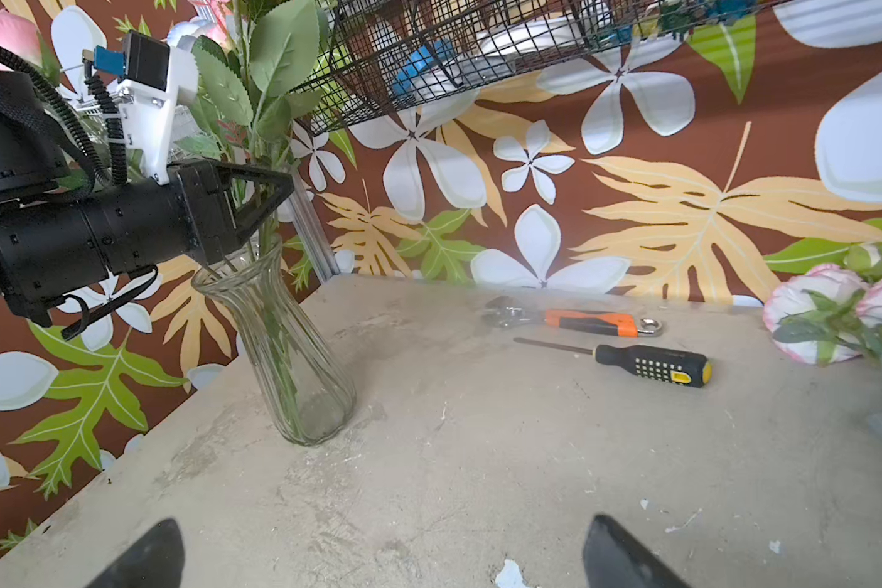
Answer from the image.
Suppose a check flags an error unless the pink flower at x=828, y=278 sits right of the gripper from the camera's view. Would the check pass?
Yes.
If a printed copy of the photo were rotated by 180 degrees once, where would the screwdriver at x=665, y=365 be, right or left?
Left.
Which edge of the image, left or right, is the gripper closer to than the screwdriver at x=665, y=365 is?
Left.
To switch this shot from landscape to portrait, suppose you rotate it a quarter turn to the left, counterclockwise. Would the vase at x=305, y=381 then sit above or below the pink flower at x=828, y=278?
Below.
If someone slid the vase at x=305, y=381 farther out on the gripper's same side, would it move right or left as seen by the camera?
Left.
